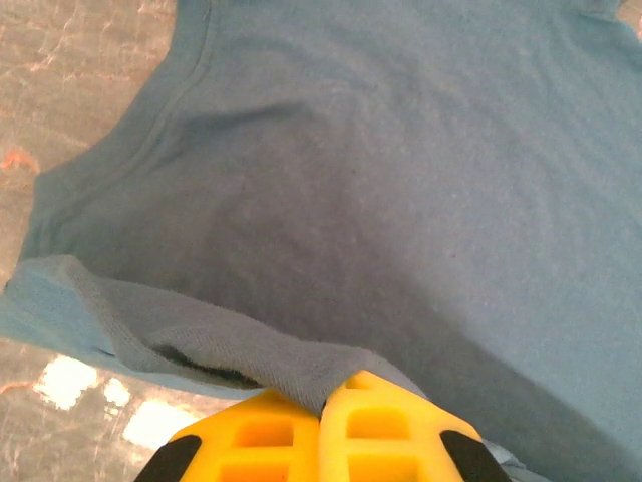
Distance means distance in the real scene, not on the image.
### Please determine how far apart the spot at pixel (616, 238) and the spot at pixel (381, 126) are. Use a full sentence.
From the spot at pixel (616, 238) to the spot at pixel (381, 126) it is 20.4 centimetres.

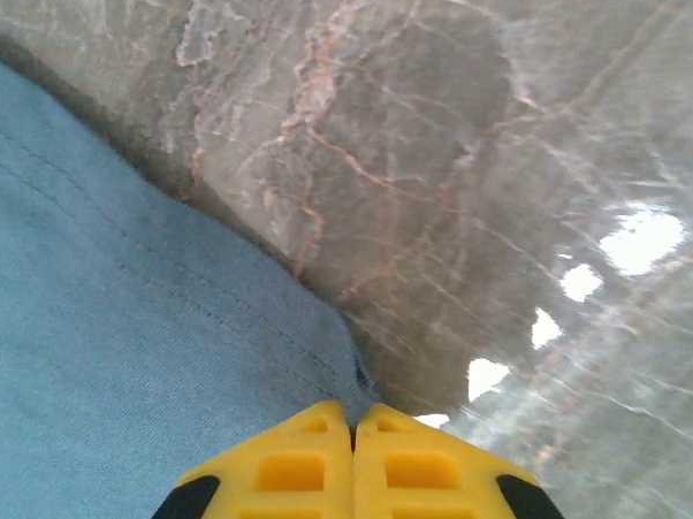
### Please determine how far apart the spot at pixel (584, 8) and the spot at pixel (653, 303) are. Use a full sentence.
From the spot at pixel (584, 8) to the spot at pixel (653, 303) it is 5.3 centimetres.

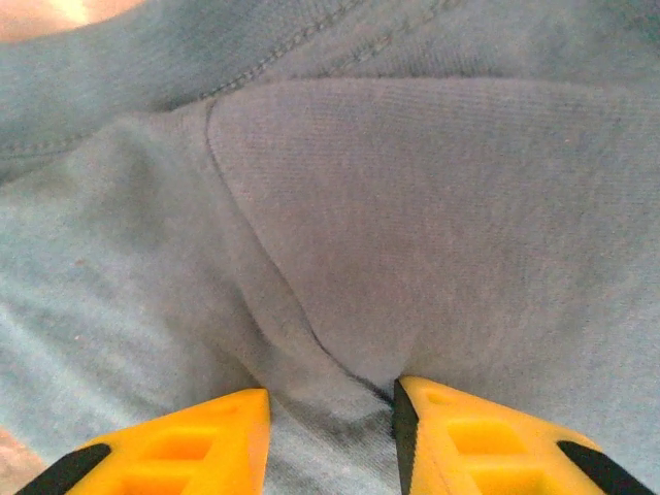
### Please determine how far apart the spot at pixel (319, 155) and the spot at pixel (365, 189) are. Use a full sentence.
From the spot at pixel (319, 155) to the spot at pixel (365, 189) it is 1.2 centimetres.

